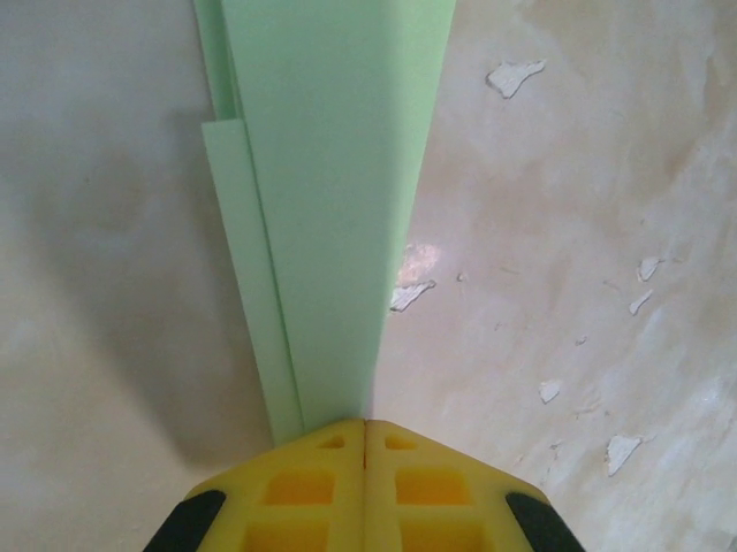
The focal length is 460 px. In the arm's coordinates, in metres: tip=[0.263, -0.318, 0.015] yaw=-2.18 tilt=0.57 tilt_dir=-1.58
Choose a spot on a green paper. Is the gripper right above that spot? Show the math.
Green paper: at (226, 140)
Going straight down, the gripper lands at: (360, 441)
Offset right in the picture ≈ -0.027 m
Offset up in the picture ≈ 0.058 m
Picture right, in the arm's axes = (cos(yaw), sin(yaw)) = (cos(-2.18), sin(-2.18)) = (-0.572, -0.820)
Picture up, in the arm's axes = (-sin(yaw), cos(yaw)) = (0.820, -0.572)
Move = offset right × picture right + offset up × picture up = -0.027 × (-0.572, -0.820) + 0.058 × (0.820, -0.572) = (0.063, -0.011) m
New position = tip + move = (0.263, -0.318) + (0.063, -0.011) = (0.326, -0.329) m
Length of the move = √(0.063² + (-0.011)²) = 0.064 m
Lined up (within 0.02 m)? 0.064 ≥ 0.02, so no
